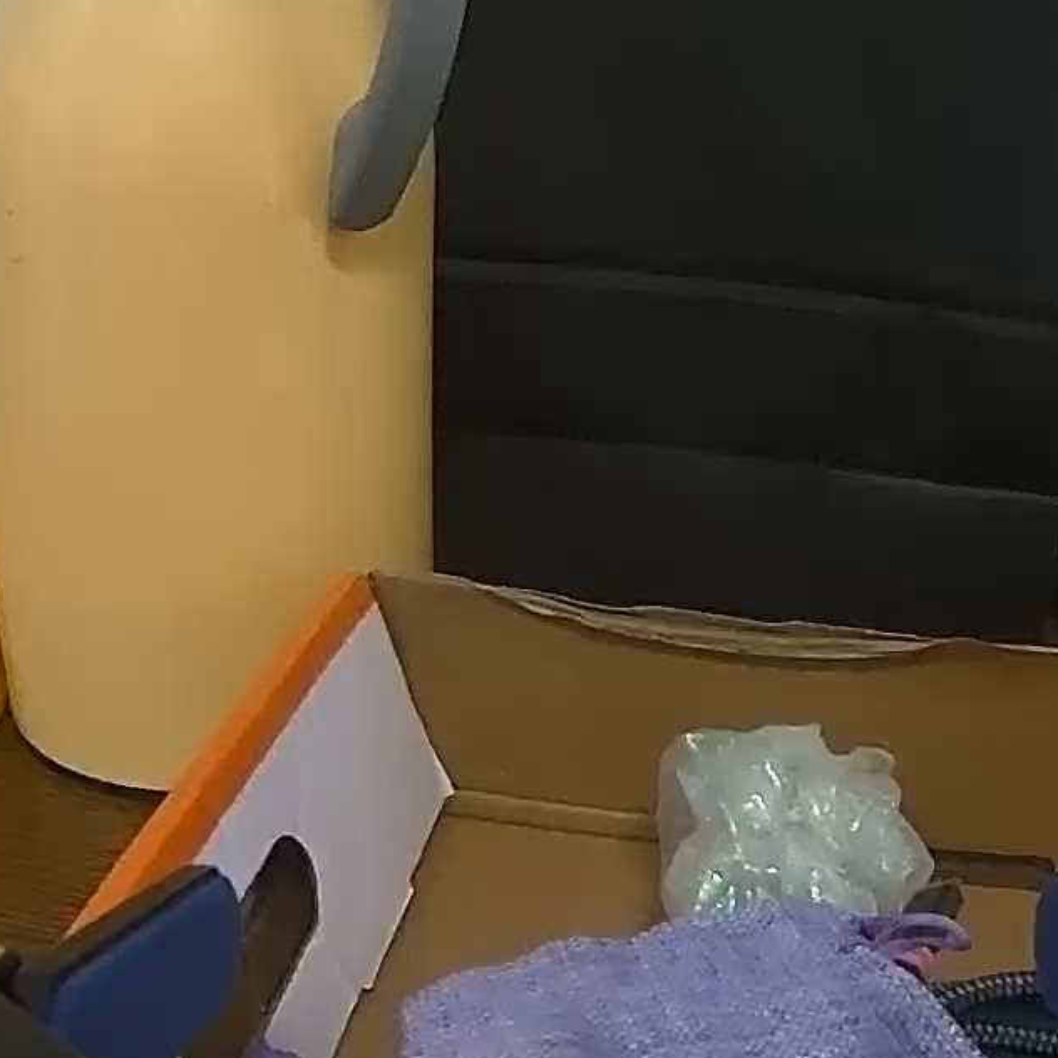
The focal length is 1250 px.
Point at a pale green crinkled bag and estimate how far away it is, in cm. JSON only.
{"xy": [784, 824], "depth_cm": 26.2}
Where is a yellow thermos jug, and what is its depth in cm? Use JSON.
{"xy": [198, 288], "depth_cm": 28.6}
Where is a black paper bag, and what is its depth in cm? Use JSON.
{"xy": [784, 171], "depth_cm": 40.9}
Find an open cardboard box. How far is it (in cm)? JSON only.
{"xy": [985, 740], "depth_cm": 31.2}
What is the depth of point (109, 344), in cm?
28.8
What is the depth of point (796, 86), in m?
0.398
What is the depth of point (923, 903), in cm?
25.6
